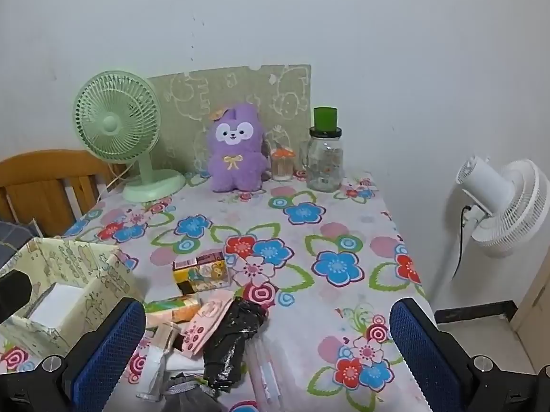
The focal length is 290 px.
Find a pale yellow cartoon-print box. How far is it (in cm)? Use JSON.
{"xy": [89, 266], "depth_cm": 35.9}
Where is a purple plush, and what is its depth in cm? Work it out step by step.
Position in the image: (234, 150)
Edges: (209, 148), (262, 146)
Size in the image = √((262 − 209)² + (148 − 146)²) = 53 px
Actual size ≈ 13.0 cm
Depth = focal length × actual size / size in the image = 290 × 13.0 / 53 = 71.1 cm
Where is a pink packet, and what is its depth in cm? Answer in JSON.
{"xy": [206, 321], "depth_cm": 30.0}
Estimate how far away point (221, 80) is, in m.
0.694
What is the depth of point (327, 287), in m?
0.401
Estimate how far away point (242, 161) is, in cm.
66.1
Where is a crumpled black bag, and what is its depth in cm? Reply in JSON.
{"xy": [231, 343], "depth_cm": 28.0}
